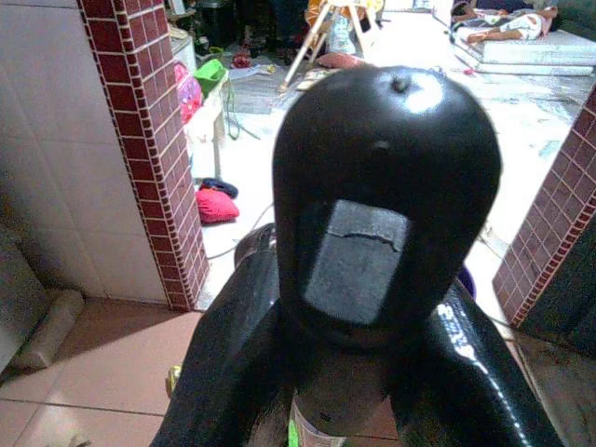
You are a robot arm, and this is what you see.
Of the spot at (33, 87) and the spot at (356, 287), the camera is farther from the spot at (33, 87).
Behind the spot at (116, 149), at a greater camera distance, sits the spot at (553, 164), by 14 cm.
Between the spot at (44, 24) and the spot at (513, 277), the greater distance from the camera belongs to the spot at (513, 277).
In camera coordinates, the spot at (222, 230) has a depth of 128 cm.
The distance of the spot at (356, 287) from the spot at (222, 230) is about 124 cm.
